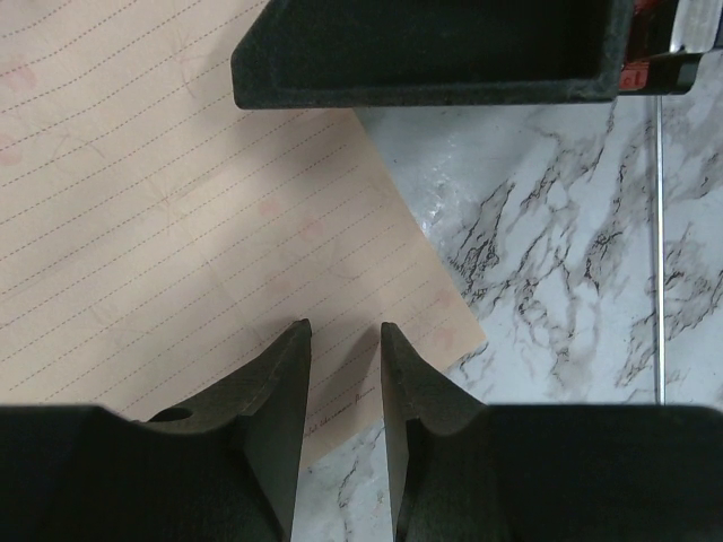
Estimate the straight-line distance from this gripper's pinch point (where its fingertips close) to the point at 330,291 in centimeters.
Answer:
1.5

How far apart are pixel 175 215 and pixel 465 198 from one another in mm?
100

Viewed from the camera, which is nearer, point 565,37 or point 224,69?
point 565,37

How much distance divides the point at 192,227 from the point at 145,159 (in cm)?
2.5

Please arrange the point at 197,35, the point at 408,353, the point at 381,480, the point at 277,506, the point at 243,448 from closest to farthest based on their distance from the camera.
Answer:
the point at 243,448
the point at 277,506
the point at 408,353
the point at 197,35
the point at 381,480

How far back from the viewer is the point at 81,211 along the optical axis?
0.436 ft

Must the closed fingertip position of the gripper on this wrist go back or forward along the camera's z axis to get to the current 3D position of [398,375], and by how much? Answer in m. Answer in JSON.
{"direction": "back", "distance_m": 0.050}

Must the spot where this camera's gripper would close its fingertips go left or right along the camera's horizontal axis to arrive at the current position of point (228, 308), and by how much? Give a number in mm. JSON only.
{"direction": "left", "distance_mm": 38}

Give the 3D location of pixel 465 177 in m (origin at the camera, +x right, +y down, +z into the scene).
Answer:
(0.037, -0.036, 0.162)

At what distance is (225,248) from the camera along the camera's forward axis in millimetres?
144

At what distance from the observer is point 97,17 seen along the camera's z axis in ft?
0.42

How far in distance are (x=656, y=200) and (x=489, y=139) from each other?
0.267 ft

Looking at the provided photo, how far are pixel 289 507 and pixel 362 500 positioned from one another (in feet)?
0.23

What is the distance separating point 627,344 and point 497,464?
0.19 meters

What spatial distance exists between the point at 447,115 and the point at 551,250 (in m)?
0.07

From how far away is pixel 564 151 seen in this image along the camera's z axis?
6.73 inches

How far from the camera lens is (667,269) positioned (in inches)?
7.45

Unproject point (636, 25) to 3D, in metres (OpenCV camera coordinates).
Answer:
(0.054, -0.050, 0.087)

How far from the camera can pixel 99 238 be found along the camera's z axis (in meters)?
0.14

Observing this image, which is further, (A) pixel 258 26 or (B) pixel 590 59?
(A) pixel 258 26

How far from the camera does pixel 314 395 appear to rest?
0.16 meters

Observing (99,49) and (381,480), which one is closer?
(99,49)

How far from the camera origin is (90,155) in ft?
0.43

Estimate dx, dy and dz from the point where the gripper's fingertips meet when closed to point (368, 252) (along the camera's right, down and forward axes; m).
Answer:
(0.008, -0.027, 0.007)

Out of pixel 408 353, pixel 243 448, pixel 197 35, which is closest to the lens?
pixel 243 448

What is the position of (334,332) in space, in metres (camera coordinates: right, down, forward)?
(-0.011, 0.020, 0.156)

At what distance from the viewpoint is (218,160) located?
0.14 metres
